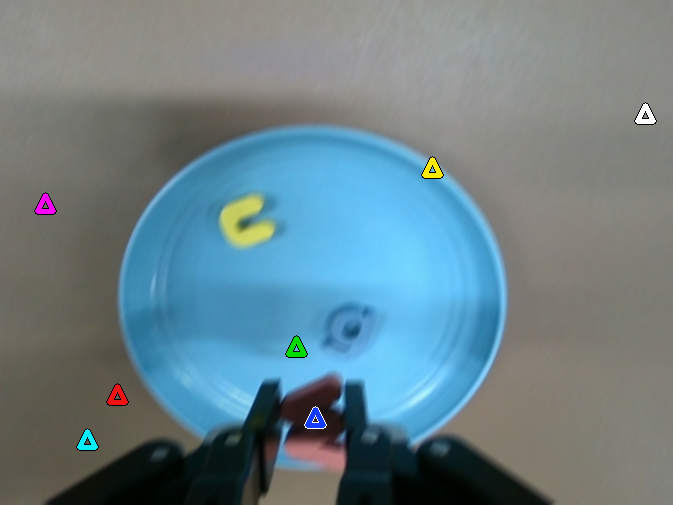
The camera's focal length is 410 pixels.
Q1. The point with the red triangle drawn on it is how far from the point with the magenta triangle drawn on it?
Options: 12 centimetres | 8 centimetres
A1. 12 centimetres

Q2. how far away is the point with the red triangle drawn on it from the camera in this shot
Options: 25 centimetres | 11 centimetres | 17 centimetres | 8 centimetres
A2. 25 centimetres

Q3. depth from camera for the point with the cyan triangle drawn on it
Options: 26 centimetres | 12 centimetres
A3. 26 centimetres

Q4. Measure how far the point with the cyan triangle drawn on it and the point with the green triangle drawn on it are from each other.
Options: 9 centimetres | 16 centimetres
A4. 16 centimetres

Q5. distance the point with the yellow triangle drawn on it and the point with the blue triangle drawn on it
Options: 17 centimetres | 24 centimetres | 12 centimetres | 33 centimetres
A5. 12 centimetres

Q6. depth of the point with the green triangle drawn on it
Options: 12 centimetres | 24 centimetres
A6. 24 centimetres

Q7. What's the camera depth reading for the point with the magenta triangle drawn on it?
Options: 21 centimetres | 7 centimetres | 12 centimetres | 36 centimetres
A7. 21 centimetres

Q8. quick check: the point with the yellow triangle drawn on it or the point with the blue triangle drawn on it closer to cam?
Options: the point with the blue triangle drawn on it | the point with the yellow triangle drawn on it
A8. the point with the blue triangle drawn on it

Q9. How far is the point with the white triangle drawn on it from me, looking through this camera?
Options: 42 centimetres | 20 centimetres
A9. 20 centimetres

